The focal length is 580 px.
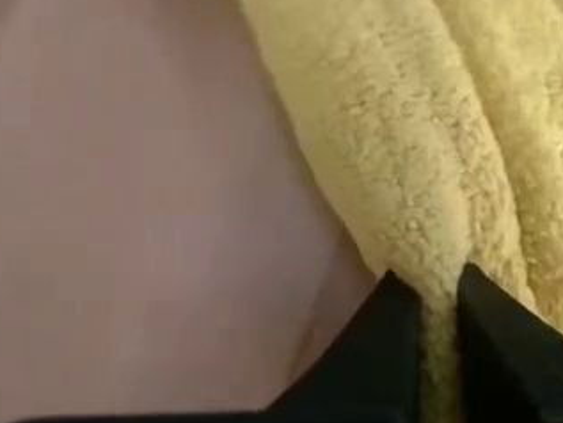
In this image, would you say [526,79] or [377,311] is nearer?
[377,311]

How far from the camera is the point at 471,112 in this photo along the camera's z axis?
0.107 m

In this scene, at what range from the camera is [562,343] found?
0.069 meters

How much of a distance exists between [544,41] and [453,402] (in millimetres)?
80

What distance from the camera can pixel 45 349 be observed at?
0.346 feet

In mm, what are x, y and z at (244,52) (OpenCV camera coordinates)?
(-7, -32, 117)

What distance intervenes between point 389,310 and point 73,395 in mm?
56

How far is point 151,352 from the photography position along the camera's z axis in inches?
4.12

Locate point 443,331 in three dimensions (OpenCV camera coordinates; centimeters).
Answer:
(2.6, 1.9, 8.8)

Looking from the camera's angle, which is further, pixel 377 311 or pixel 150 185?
pixel 150 185

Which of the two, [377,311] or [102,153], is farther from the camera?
[102,153]

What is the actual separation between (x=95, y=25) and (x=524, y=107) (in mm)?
87

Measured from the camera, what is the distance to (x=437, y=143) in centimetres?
10.5

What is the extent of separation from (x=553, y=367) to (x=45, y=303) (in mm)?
84

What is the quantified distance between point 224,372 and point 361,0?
75mm

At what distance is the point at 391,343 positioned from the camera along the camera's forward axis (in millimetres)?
73

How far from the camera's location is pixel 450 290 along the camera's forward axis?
0.091 m

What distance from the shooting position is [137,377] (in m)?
0.104

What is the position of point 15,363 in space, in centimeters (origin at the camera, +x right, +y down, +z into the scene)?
(-4.4, 2.5, 10.5)

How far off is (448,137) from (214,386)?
0.062 m

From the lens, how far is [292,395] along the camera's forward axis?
0.207 ft
